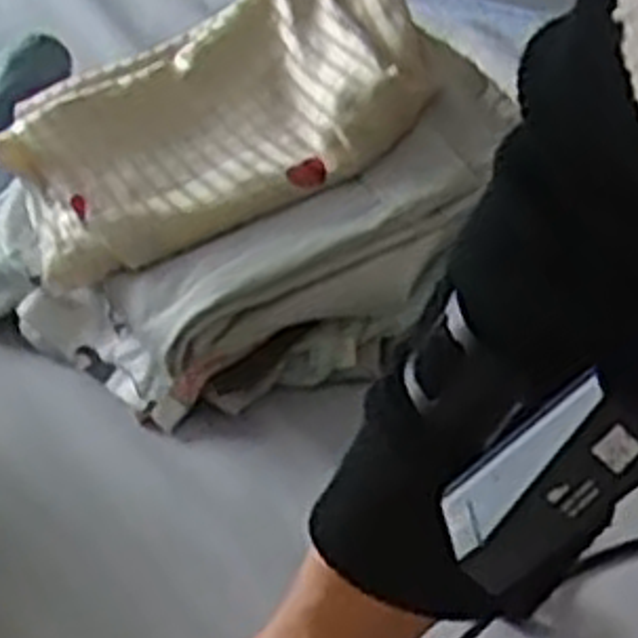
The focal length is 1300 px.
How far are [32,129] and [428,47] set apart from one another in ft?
0.817

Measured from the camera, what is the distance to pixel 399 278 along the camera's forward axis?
0.727 meters

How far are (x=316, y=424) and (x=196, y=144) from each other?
187 mm

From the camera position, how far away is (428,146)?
766 mm

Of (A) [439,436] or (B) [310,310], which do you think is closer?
(A) [439,436]

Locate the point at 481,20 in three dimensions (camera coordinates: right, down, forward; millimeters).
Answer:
(127, -235, 1009)

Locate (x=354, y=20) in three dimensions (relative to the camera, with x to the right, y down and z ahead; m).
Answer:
(0.022, -0.186, 0.798)

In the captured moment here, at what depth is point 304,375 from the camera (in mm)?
741

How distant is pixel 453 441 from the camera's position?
423 millimetres

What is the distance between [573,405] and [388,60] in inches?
16.23

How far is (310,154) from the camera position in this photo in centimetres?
76.3

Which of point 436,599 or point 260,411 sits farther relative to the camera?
point 260,411

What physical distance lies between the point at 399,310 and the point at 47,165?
0.231m

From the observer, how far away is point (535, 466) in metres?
0.376

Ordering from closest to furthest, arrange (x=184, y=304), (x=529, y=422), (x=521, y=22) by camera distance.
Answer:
(x=529, y=422) < (x=184, y=304) < (x=521, y=22)

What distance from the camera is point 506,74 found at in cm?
98.9

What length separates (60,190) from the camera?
2.540ft

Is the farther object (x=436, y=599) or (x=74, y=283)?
(x=74, y=283)

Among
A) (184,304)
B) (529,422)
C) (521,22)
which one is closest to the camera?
(529,422)

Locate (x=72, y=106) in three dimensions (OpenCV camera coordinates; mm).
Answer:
(-154, -133, 807)

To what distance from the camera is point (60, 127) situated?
0.802 m

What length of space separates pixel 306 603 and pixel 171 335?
11.08 inches

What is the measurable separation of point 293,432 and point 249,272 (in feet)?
0.304
